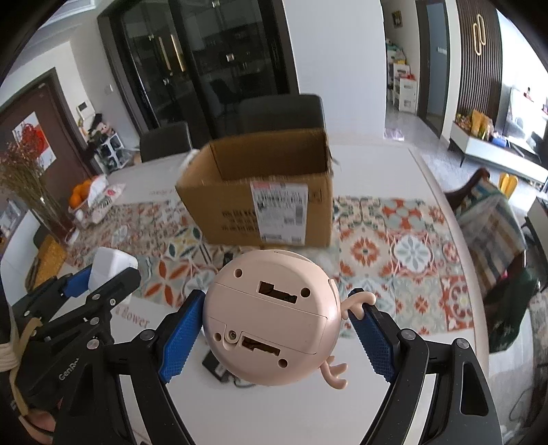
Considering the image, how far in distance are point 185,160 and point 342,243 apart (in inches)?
25.29

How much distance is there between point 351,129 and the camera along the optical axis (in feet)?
4.293

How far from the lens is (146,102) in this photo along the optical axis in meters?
1.419

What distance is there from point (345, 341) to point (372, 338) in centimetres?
20.4

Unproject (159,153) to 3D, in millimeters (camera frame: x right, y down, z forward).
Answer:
(-553, -387, 827)

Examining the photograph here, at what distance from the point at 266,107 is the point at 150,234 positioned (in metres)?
0.652

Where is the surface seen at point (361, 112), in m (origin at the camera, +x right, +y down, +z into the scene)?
(0.575, -0.849, 1.185)

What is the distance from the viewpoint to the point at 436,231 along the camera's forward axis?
0.330m

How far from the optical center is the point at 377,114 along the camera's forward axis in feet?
3.813

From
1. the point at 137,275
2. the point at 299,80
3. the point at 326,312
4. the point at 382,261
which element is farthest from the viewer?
the point at 299,80

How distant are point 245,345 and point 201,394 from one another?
248 mm

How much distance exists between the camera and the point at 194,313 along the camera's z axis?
0.094m

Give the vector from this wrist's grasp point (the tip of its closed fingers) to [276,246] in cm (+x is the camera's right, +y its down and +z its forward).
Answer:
(-0.3, -1.9, 23.6)

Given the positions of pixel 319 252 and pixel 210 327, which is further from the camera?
pixel 319 252

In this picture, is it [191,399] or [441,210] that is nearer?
[191,399]

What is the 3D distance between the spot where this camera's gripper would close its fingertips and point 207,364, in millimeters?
200

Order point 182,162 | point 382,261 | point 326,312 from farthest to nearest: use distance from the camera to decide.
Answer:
point 182,162, point 382,261, point 326,312

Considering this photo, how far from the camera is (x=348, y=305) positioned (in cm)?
9.5

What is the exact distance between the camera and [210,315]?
0.094 meters

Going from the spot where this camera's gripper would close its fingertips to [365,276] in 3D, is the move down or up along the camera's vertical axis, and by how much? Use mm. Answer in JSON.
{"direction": "down", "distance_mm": 27}

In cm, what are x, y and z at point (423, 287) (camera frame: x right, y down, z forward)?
(23.4, 8.2, 27.3)

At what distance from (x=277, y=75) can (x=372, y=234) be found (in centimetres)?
136.2

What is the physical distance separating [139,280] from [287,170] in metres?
0.323

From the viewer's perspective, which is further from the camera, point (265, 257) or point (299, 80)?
point (299, 80)

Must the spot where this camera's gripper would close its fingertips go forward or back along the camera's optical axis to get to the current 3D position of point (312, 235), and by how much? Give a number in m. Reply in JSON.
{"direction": "forward", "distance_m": 0.195}

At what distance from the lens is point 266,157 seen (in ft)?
1.237

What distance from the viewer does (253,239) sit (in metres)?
0.354
